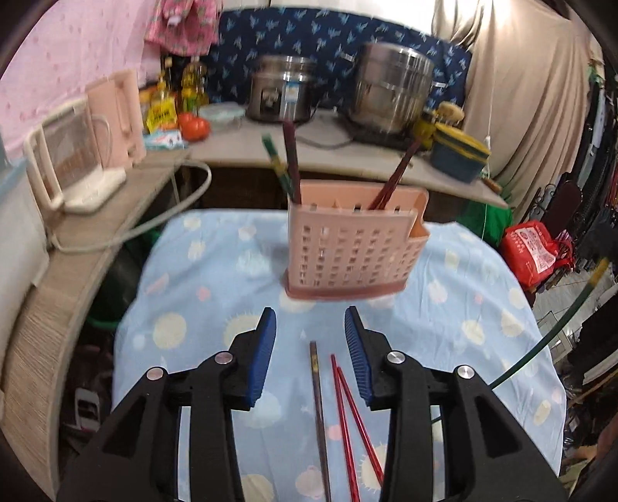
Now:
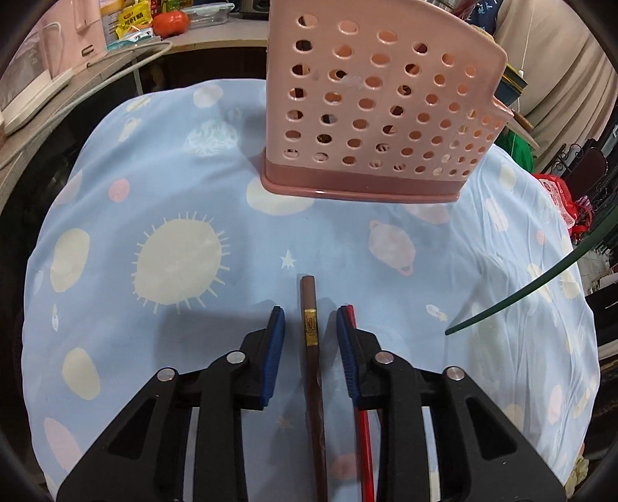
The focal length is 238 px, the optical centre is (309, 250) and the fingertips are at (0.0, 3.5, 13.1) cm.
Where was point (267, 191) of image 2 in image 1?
[290, 299]
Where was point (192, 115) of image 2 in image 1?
[238, 246]
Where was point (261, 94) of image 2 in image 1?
[281, 233]
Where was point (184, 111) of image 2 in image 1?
[233, 242]
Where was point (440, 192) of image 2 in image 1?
[389, 288]
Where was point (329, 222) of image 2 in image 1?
[324, 314]
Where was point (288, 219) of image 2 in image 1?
[302, 314]
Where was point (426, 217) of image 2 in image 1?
[377, 306]
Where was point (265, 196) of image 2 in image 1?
[289, 302]
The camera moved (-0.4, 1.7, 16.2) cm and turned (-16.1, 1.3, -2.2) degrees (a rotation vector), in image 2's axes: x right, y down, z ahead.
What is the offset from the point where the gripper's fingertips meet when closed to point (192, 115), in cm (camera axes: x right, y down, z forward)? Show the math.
In image 1: (238, 246)
Lens distortion: too large to triangulate
Depth by eye ~ 17.8 cm
Right of the camera ~ -11.0 cm
Down from the camera ~ -12.7 cm
From the fingertips = (right, down, depth) - fingertips = (-11.0, -12.7, 17.8) - (0.0, 3.5, 13.1) = (-11.0, -16.2, 4.7) cm
Between the fingers? no
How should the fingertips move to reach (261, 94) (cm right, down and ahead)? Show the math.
In image 1: (281, 233)
Lens distortion: too large to triangulate
Depth by eye ~ 19.1 cm
Right of the camera ~ -4.6 cm
Down from the camera ~ -15.1 cm
From the fingertips = (right, down, depth) - fingertips = (-4.6, -15.1, 19.1) - (0.0, 3.5, 13.1) = (-4.6, -18.6, 6.0) cm
Between the fingers? no
